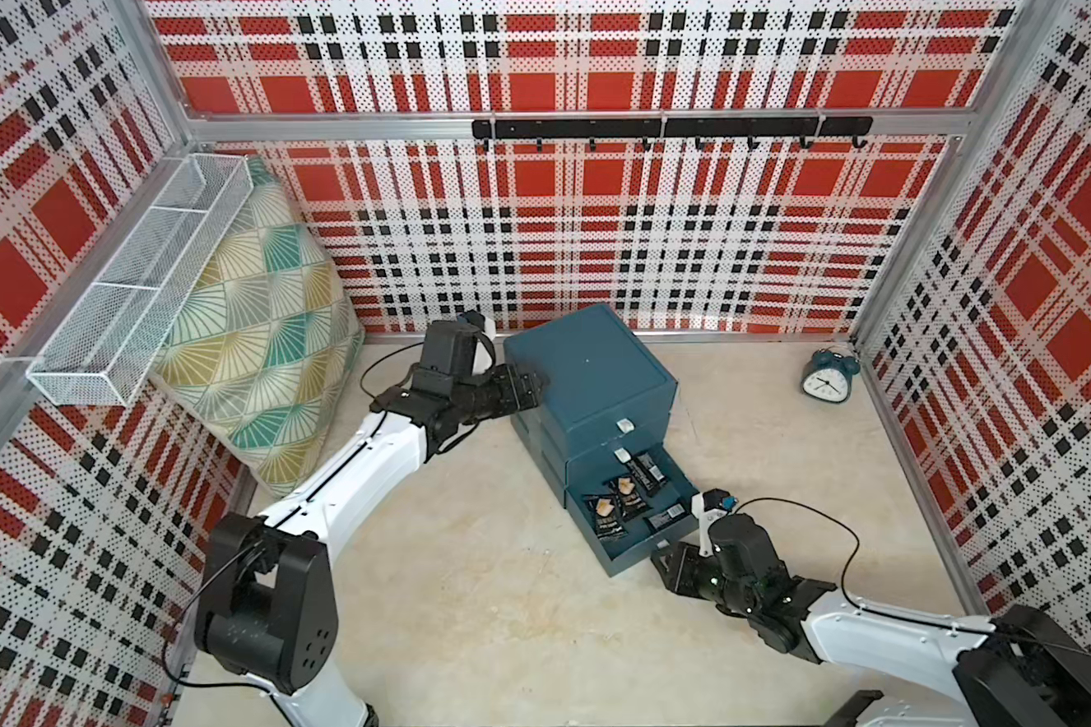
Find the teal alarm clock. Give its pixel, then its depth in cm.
(829, 374), 109.3 cm
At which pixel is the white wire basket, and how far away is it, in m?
(112, 339), 0.708 m
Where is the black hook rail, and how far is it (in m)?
(753, 128), 0.903 m
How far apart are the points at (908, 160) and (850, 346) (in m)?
0.387
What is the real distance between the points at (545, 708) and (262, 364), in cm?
62.6
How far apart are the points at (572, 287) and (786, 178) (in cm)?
43.6
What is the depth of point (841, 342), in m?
1.268
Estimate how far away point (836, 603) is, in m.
0.616
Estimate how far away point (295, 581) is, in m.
0.452
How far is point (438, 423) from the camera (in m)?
0.644
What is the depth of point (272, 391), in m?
0.906
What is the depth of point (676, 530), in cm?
90.2
